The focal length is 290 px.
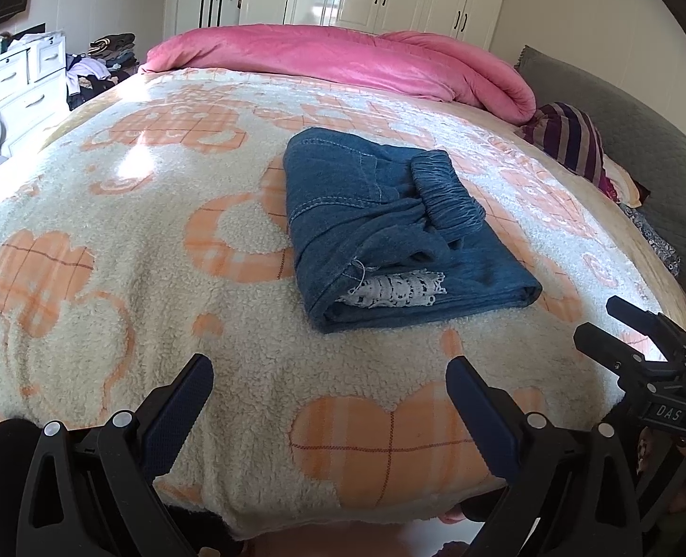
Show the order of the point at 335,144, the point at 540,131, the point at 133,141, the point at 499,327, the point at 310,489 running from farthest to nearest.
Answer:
the point at 540,131 > the point at 133,141 > the point at 335,144 > the point at 499,327 > the point at 310,489

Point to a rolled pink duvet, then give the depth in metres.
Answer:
[356,62], 0.694 metres

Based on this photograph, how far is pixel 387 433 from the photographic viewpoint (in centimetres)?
13.6

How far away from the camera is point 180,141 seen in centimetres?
28.0

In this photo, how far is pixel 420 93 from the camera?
0.818 meters

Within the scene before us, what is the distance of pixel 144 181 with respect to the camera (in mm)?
218

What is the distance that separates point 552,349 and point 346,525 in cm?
19.8

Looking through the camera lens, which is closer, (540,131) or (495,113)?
(540,131)

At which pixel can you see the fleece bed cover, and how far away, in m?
[120,260], 0.150 m

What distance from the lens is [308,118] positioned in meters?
0.394

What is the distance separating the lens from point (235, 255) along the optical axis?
18.1 centimetres

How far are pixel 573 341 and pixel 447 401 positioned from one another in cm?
15.5

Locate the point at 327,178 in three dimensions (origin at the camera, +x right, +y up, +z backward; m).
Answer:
(-0.010, 0.065, -0.181)

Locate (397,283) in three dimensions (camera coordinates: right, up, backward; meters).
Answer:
(0.030, -0.003, -0.159)

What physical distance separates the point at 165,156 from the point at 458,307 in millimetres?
318

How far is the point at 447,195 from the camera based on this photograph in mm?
182

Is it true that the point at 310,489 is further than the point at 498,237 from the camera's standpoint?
No

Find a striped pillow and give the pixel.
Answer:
(569, 138)

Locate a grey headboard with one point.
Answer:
(639,123)

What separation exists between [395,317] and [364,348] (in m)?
0.027

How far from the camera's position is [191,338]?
13.8 centimetres
